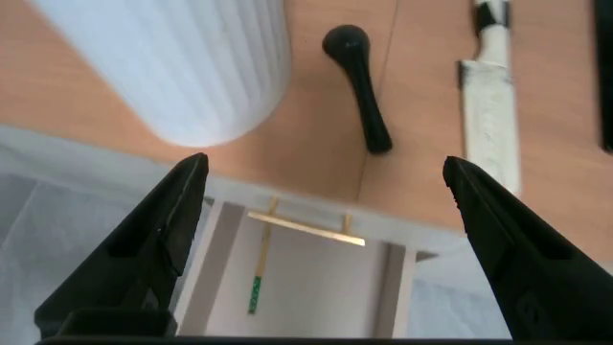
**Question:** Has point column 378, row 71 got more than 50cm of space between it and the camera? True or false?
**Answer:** False

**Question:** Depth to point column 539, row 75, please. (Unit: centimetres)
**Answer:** 33.0cm from the camera.

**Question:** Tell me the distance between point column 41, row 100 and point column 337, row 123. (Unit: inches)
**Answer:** roughly 12.1in

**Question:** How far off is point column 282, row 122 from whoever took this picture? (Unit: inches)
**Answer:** 12.2in from the camera.

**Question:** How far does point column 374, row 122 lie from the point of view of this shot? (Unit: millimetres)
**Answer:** 294mm or so.

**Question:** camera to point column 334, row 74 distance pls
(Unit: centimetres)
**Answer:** Close to 32.9cm.

